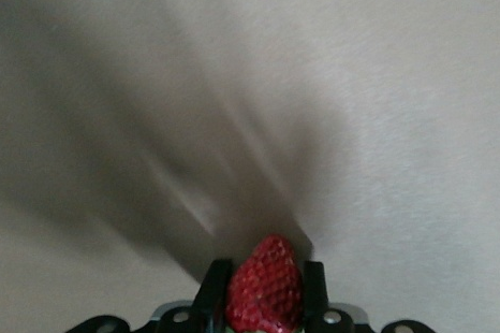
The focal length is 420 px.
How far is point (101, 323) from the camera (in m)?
0.110
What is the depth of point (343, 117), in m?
0.141
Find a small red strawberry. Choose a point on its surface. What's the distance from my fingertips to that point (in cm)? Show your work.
Where the fingertips would meet: at (267, 301), depth ≈ 16.4 cm
Small red strawberry: at (264, 289), depth ≈ 13.4 cm
Forward = object depth - fingertip depth = 13.4 - 16.4 = -3.0 cm
Right of the fingertips ≈ 0.1 cm
Down from the fingertips ≈ -1.5 cm
Total distance = √(forward² + right² + down²) = √((-3.0)² + 0.1² + (-1.5)²) = 3.4 cm
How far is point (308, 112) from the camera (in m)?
0.139
